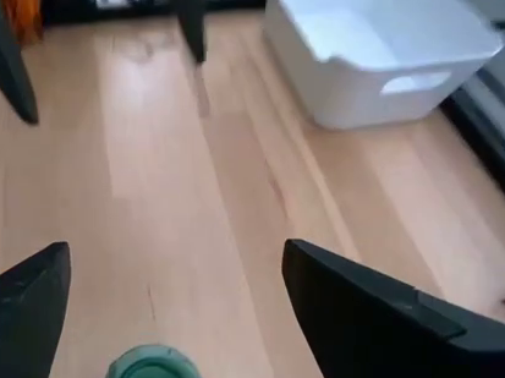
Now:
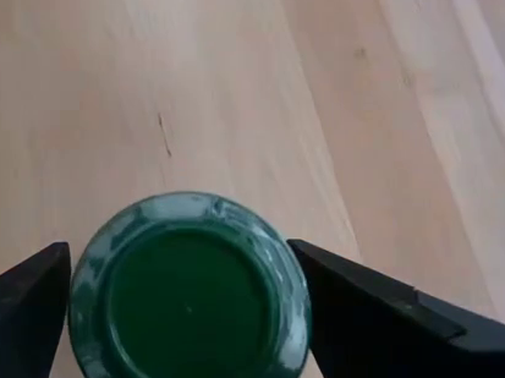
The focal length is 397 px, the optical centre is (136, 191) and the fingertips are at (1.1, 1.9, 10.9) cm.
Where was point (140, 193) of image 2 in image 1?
[133, 341]
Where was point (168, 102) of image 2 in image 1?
[155, 280]
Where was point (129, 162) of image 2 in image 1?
[127, 318]
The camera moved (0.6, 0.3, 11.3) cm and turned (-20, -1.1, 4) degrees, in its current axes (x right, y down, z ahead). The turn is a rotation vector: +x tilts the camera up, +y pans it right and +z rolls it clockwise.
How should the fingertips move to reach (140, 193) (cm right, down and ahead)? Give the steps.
In image 1: (133, 341)
Lens distortion: small
Without the rotation = (133, 341) rotated by (20, 1.1, -4) degrees = (146, 196)
Parallax in x = 146 - 140 = 6 px, too small to triangulate
Depth by eye: about 18.7 cm
Right of the camera = (x - centre x) * depth / focal length = (140 - 136) * 18.7 / 397 = 0.2 cm
Down from the camera = (y - centre y) * depth / focal length = (193 - 191) * 18.7 / 397 = 0.1 cm
Offset = (right, down, depth) - fingertips = (0.2, 0.1, 18.7) - (1.1, 1.9, 10.9) = (-0.9, -1.8, 7.8) cm
Would the fingertips close on that exact spot? no
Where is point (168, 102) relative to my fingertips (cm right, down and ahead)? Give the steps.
In image 1: (155, 280)
Lens distortion: small
Without the rotation = (155, 280) rotated by (20, 1.1, -4) degrees = (164, 138)
Parallax in y = 138 - 102 = 36 px
Pixels from centre = 138 - 191 = -53 px
Depth = (focal length * move down - pixels from centre * move ahead) / parallax = (397 * 0.3 - (-53) * 11.3) / 36 = (119.1 - (-598.9)) / 36 = 718 / 36 = 19.9 cm
Right of the camera = (x - centre x) * depth / focal length = (168 - 136) * 19.9 / 397 = 1.6 cm
Down from the camera = (y - centre y) * depth / focal length = (102 - 191) * 19.9 / 397 = -4.5 cm
Offset = (right, down, depth) - fingertips = (1.6, -4.5, 19.9) - (1.1, 1.9, 10.9) = (0.5, -6.4, 9.0) cm
Would the fingertips close on that exact spot? no
